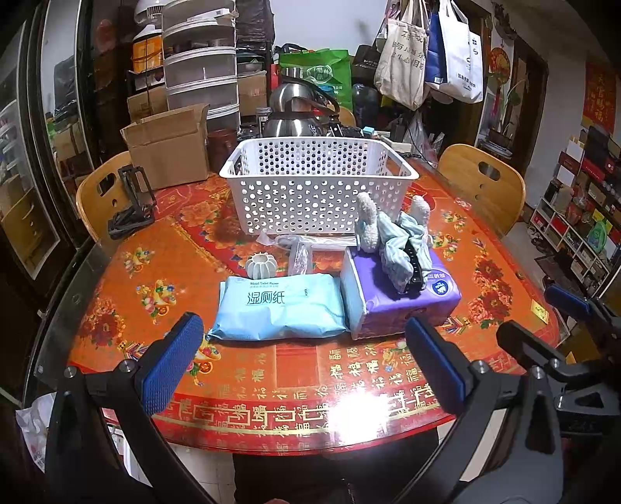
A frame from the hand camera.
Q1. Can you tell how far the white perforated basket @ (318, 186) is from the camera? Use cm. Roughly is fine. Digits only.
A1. 32

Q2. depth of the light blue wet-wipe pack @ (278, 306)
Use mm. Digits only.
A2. 251

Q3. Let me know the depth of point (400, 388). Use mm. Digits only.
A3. 212

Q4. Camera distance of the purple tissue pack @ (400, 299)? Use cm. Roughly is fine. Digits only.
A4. 22

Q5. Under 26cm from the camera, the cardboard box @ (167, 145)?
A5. No.

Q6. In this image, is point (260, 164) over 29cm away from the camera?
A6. Yes.

